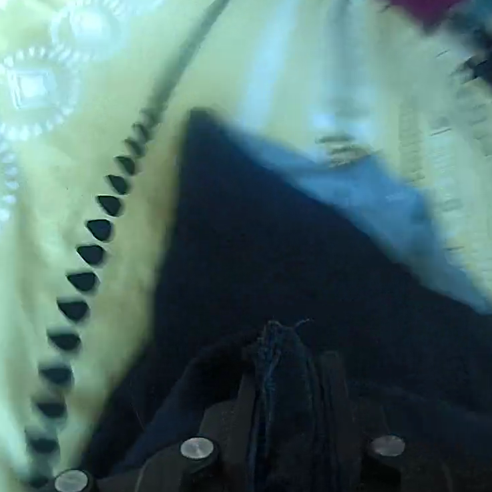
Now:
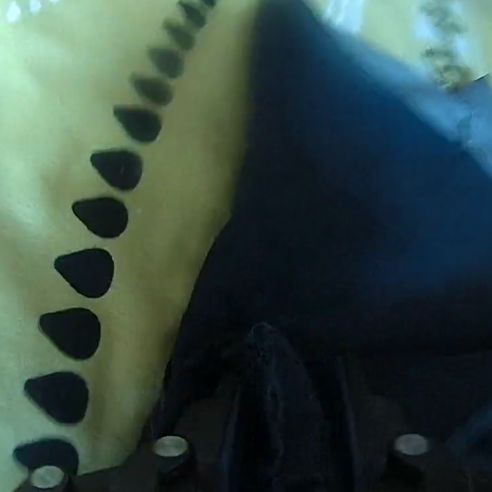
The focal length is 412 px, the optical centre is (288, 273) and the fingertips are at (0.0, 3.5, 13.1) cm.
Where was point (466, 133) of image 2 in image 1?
[343, 200]
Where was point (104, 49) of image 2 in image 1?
[90, 156]
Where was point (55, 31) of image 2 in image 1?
[61, 144]
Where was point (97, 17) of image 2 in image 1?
[84, 135]
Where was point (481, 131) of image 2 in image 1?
[359, 196]
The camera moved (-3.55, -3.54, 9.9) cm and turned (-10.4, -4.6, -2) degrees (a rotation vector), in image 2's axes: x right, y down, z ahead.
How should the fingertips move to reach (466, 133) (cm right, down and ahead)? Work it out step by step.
Same point in image 1: (343, 200)
Lens distortion: too large to triangulate
Depth ≈ 24.3 cm
Right of the camera ≈ 11.7 cm
Down from the camera ≈ -9.2 cm
From the fingertips = (right, down, depth) − fingertips = (11.7, -9.2, 24.3) − (0.0, 3.5, 13.1) = (11.7, -12.7, 11.2) cm
Would closing now pinch that exact spot? no
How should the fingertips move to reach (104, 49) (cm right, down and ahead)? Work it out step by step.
Same point in image 1: (90, 156)
Lens distortion: too large to triangulate
Depth ≈ 12.5 cm
Right of the camera ≈ -6.8 cm
Down from the camera ≈ -8.3 cm
From the fingertips = (right, down, depth) − fingertips = (-6.8, -8.3, 12.5) − (0.0, 3.5, 13.1) = (-6.8, -11.8, -0.6) cm
Would closing now pinch that exact spot? no
